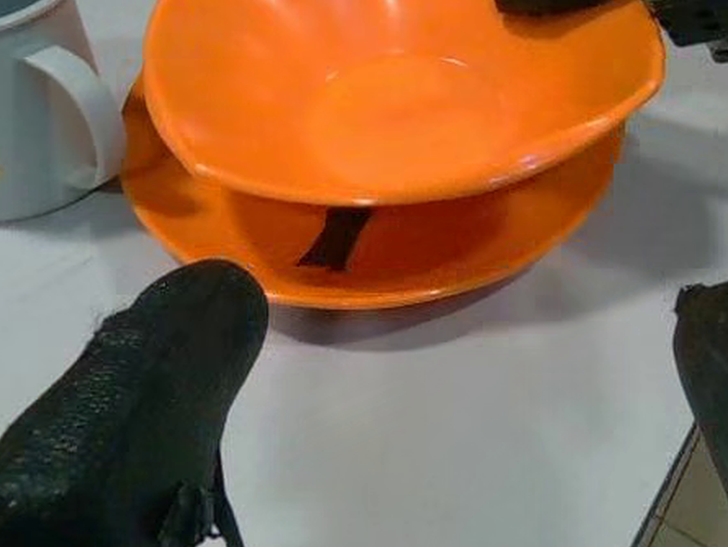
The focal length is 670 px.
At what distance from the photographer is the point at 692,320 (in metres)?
0.092

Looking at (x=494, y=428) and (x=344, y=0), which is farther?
(x=344, y=0)

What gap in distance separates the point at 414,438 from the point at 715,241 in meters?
0.146

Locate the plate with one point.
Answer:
(421, 244)

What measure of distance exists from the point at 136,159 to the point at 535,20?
181 millimetres

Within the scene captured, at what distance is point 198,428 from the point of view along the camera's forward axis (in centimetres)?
7.5

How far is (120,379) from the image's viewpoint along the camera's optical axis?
69 mm

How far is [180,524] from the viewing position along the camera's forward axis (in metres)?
0.071

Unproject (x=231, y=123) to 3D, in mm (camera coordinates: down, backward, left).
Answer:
(-59, -264, 51)

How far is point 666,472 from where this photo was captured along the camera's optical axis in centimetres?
19.5

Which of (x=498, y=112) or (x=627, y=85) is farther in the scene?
(x=498, y=112)

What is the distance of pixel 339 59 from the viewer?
1.025ft

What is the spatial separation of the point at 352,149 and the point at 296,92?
42mm

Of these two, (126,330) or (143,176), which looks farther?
(143,176)

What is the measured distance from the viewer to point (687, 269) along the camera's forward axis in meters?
0.247

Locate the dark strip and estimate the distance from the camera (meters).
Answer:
(334, 238), 0.257 meters

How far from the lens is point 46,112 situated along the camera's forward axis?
0.252 m

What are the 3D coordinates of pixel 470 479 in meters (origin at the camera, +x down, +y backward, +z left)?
(0.060, -0.198, -0.031)

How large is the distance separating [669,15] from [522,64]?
72mm
